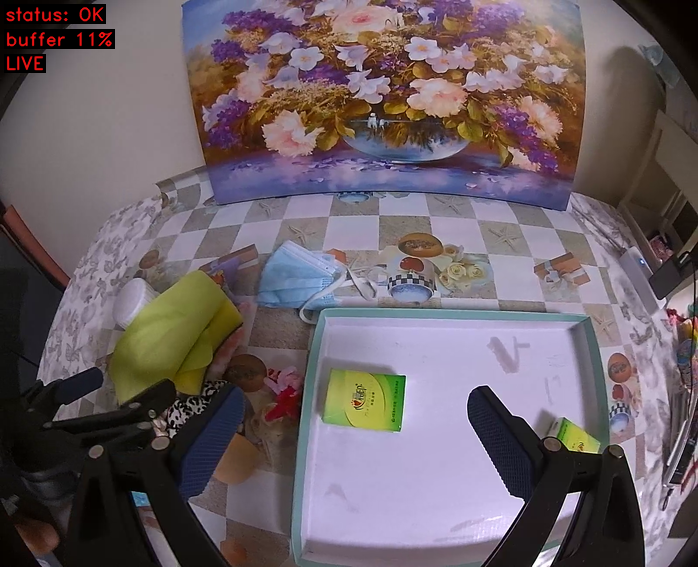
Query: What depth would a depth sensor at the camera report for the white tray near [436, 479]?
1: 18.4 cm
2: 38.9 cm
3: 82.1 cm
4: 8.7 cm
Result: 1
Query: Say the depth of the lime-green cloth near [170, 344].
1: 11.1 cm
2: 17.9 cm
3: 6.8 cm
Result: 2
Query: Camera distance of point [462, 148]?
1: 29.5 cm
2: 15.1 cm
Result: 1
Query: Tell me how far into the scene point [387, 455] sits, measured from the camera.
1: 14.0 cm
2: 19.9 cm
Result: 2
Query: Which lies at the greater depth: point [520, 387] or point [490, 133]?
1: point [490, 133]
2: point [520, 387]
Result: 1
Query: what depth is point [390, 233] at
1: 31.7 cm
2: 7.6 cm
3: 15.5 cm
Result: 1
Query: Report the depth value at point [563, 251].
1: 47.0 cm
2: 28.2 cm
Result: 2
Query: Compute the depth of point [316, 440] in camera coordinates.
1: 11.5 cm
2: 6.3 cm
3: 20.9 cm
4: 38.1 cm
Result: 3
